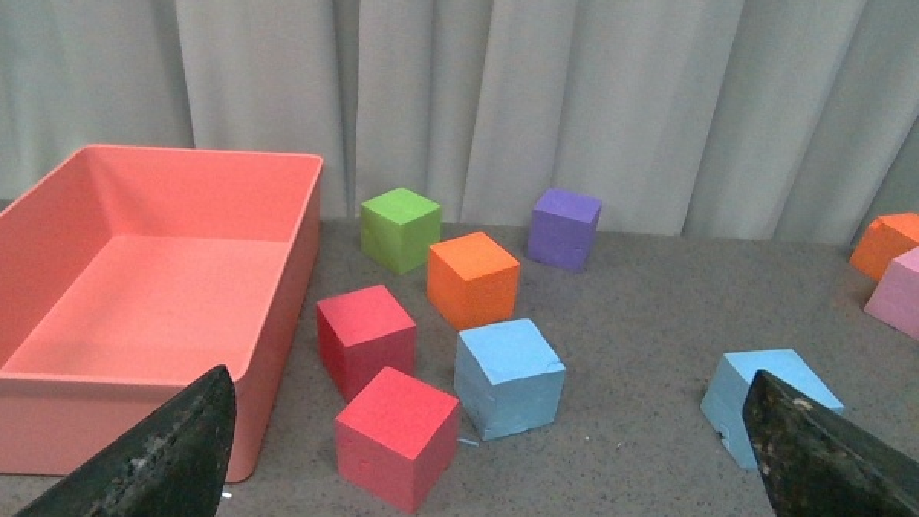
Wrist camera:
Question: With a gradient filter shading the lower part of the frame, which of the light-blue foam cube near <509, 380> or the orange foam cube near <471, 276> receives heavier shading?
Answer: the light-blue foam cube

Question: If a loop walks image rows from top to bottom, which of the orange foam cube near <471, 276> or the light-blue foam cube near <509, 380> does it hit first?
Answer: the orange foam cube

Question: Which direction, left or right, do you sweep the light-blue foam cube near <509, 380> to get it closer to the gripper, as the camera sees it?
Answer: left

